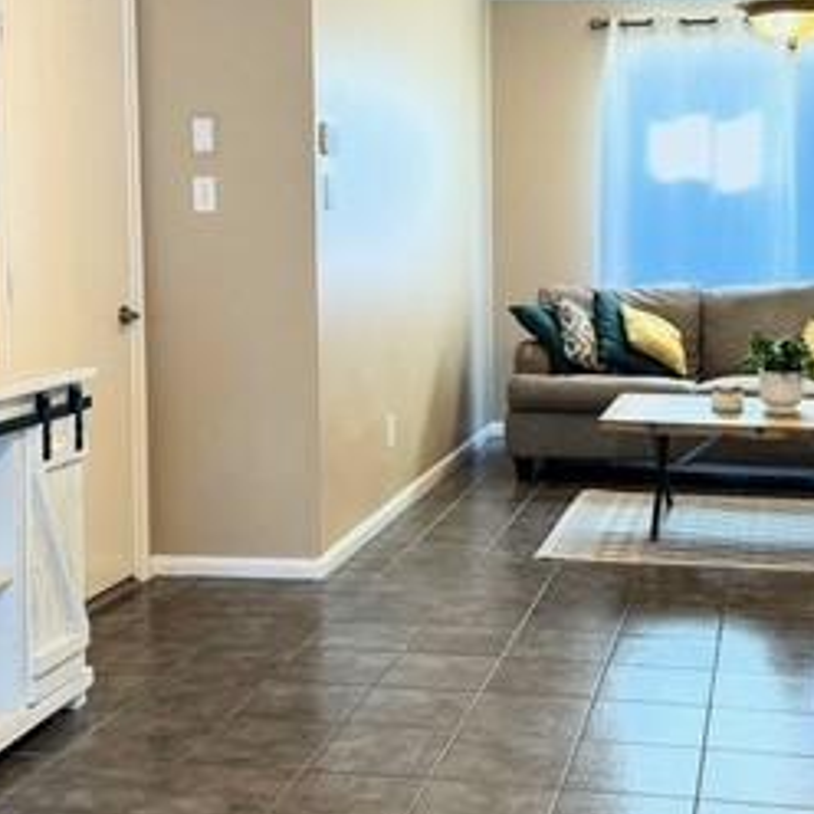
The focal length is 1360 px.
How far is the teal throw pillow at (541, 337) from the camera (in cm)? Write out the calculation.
Edges: (520, 302), (568, 371)
Physical size ≈ 39.5 cm
Size in pixels = sqrt((568 - 520)^2 + (371 - 302)^2) = 84 px
Distance from the camera = focal length * physical size / size in pixels = 1360 * 39.5 / 84 = 639.5 cm
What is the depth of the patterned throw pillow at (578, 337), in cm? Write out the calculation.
Edges: (568, 294), (585, 372)
Physical size ≈ 37.8 cm
Size in pixels = sqrt((585 - 568)^2 + (372 - 294)^2) = 80 px
Distance from the camera = focal length * physical size / size in pixels = 1360 * 37.8 / 80 = 642.6 cm
